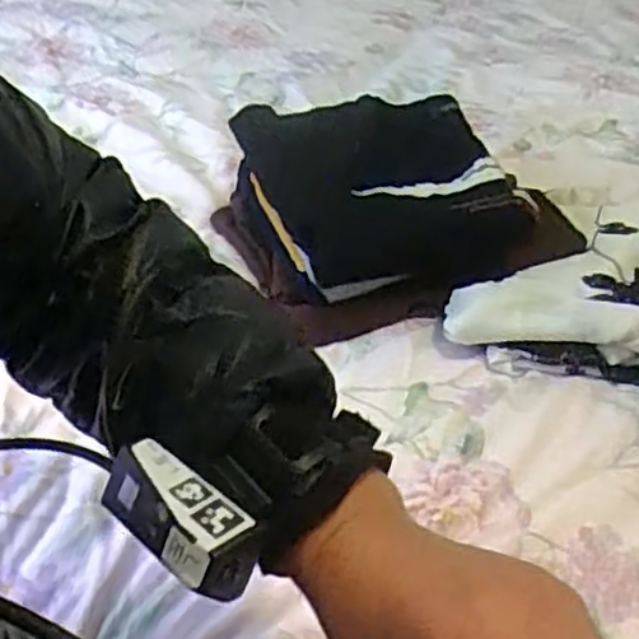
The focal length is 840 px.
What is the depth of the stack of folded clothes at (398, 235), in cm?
77.2
